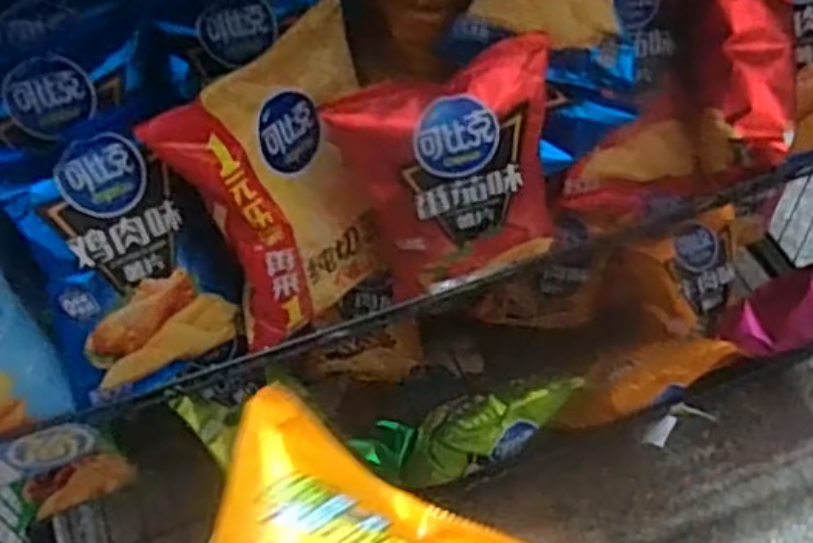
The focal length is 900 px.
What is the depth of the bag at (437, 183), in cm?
59.1
